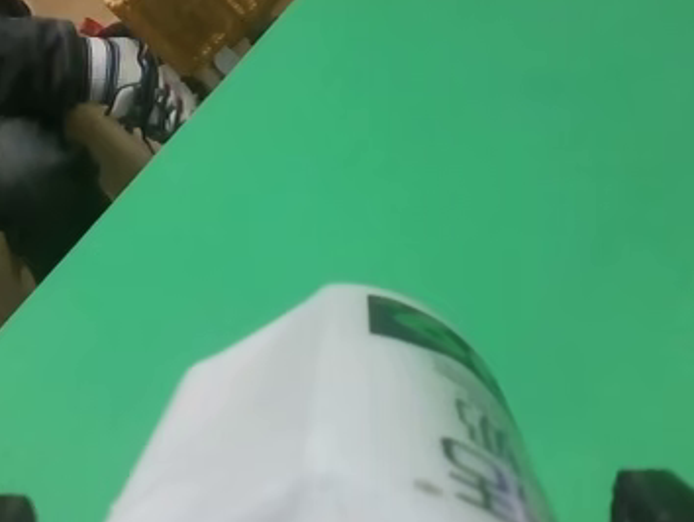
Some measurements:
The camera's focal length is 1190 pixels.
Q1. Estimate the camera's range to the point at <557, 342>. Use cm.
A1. Relative to the camera, the point at <557, 342> sits at a depth of 53.9 cm.

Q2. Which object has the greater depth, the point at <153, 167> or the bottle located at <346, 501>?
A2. Comparing how far the point at <153, 167> and the bottle located at <346, 501> are from the camera, the farther is the point at <153, 167>.

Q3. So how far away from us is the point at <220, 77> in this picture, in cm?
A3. The photo places the point at <220, 77> at a depth of 128.2 cm.

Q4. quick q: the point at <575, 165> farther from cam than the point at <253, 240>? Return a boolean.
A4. false

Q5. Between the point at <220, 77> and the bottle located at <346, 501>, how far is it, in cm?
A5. Measured point to point, the bottle located at <346, 501> and the point at <220, 77> are 119.8 cm apart.

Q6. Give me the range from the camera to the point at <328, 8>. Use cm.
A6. Measured from the camera, the point at <328, 8> is 75.4 cm away.

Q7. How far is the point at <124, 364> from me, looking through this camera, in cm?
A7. The point at <124, 364> lies at roughly 68.6 cm from the camera.

